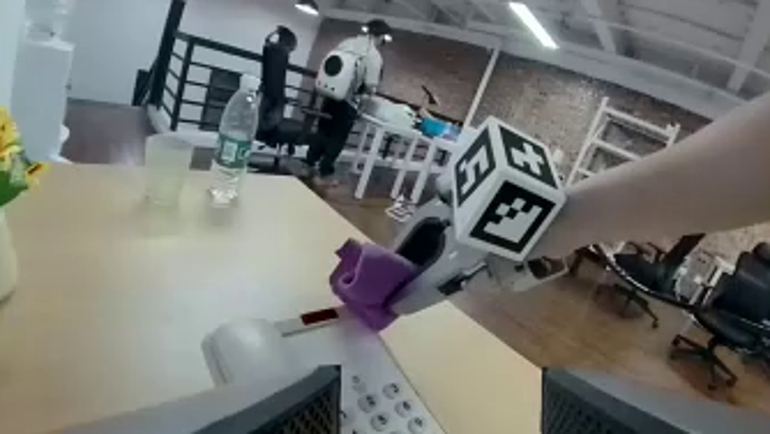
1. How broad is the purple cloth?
approximately 6.0 centimetres
